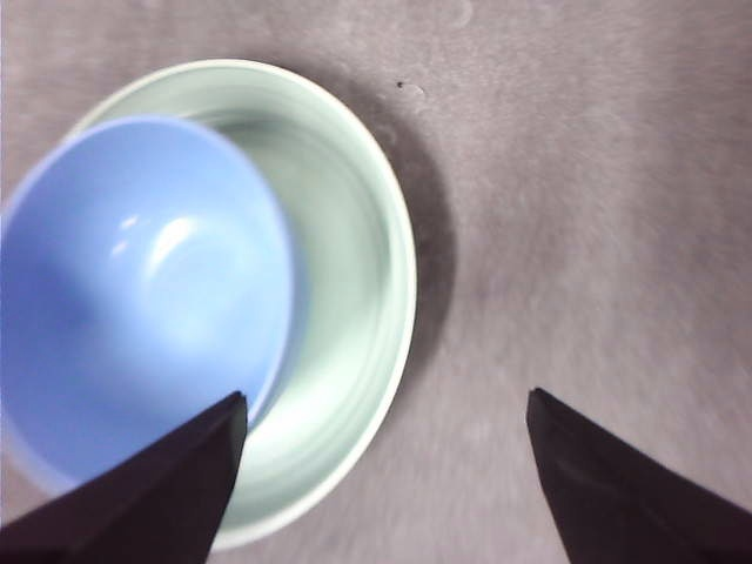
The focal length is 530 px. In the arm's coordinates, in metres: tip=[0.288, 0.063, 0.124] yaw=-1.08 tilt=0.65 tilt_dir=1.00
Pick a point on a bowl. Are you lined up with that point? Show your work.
Bowl: pixel (128, 294)
Where the gripper would land if lowered vertically: (469, 397)
Gap right in the picture ≈ -0.158 m
Gap up in the picture ≈ 0.045 m
Picture right, in the arm's axes = (cos(yaw), sin(yaw)) = (cos(-1.08), sin(-1.08)) = (0.471, -0.882)
Picture up, in the arm's axes = (-sin(yaw), cos(yaw)) = (0.882, 0.471)
Move = gap right × picture right + gap up × picture up = -0.158 × (0.471, -0.882) + 0.045 × (0.882, 0.471) = (-0.035, 0.161) m
New position = tip + move = (0.288, 0.063) + (-0.035, 0.161) = (0.253, 0.224) m
Length of the move = √((-0.035)² + 0.161²) = 0.165 m
Lined up (within 0.02 m)? 0.165 ≥ 0.02, so no
